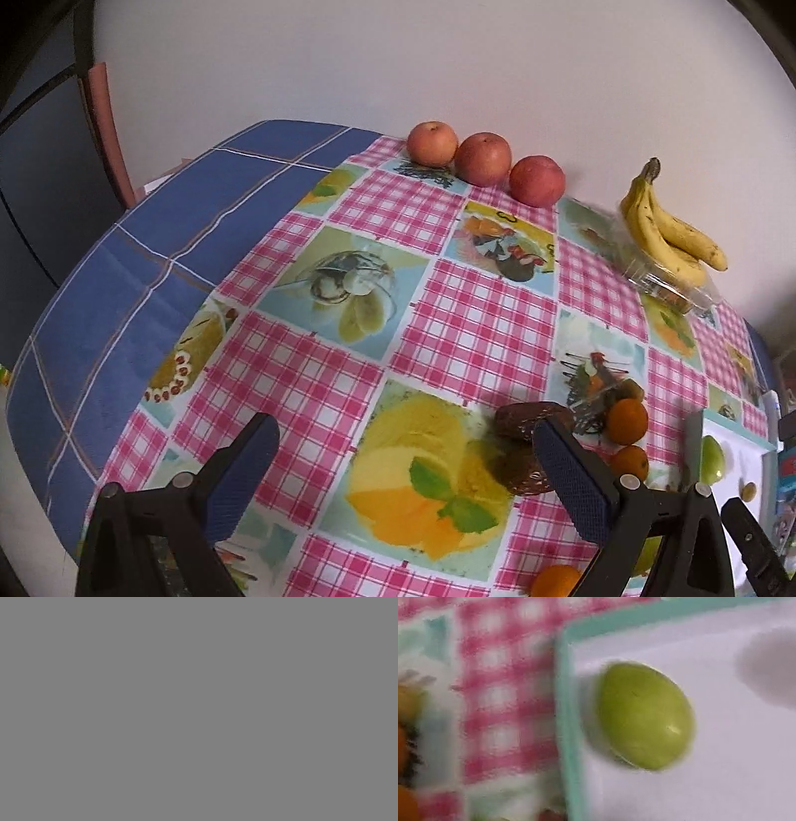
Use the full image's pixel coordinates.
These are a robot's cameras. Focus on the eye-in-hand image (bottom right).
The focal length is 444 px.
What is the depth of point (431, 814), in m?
0.214
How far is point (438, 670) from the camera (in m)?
0.260
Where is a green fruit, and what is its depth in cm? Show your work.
Pixel: (643, 713)
Edges: (597, 694), (691, 741)
Span in pixels = √((691 − 597)² + (741 − 694)²) = 105 px
Real span ≈ 4.4 cm
Distance = focal length × real span / span in pixels = 444 × 4.4 / 105 = 18.6 cm
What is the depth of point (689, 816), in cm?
18.4
